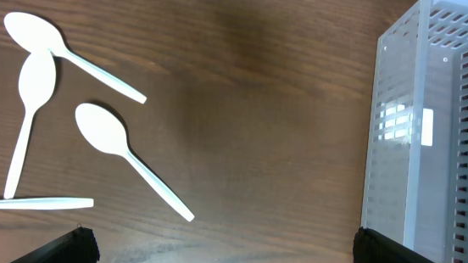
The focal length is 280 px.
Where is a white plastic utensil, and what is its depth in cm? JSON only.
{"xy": [37, 74], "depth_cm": 29.4}
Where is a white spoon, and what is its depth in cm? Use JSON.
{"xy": [102, 128], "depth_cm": 29.7}
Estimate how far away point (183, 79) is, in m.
0.314
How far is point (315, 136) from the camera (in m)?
0.320
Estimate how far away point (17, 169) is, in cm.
28.8
